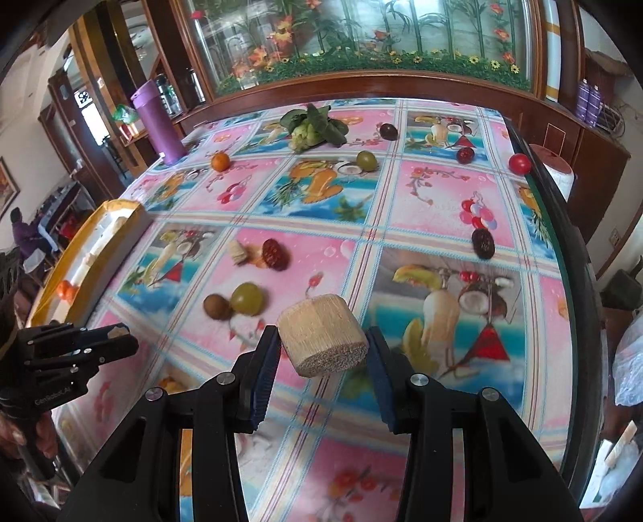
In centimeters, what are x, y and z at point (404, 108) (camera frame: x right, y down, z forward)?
(14.3, -27.0, 33.7)

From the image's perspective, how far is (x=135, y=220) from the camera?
0.278 m

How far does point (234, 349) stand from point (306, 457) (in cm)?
9.2

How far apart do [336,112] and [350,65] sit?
841mm

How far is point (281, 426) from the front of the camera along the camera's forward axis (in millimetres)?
128

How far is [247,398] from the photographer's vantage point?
7.0cm

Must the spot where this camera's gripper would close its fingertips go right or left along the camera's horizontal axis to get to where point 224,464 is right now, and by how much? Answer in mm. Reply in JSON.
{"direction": "left", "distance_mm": 24}

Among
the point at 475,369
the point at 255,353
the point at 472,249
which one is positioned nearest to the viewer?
the point at 255,353

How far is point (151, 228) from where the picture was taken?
0.300m

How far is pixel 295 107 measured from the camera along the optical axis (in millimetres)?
438

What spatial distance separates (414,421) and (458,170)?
0.283m

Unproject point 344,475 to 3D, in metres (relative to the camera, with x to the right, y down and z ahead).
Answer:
(0.014, 0.118, 0.103)

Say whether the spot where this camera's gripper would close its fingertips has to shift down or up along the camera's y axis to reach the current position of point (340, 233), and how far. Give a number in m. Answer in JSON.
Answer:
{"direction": "up", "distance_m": 0.067}

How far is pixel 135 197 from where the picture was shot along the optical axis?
0.413 meters

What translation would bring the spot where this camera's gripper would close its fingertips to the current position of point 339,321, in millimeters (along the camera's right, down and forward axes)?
(7, -13, -23)

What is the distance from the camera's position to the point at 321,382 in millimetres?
142

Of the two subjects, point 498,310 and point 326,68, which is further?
point 326,68

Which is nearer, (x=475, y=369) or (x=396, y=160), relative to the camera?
(x=475, y=369)

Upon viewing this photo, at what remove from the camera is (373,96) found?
3.027ft

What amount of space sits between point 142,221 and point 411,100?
0.486m

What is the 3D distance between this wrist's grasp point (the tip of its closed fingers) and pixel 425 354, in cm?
6.9

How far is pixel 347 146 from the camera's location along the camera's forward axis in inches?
12.68

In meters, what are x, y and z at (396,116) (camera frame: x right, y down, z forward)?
(0.125, -0.246, 0.333)

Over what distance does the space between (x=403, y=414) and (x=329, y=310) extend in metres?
0.057

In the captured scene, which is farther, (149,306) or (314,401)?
(149,306)

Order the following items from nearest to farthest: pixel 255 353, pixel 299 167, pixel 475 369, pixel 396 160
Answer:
pixel 255 353 < pixel 475 369 < pixel 396 160 < pixel 299 167

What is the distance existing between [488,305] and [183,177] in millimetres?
487
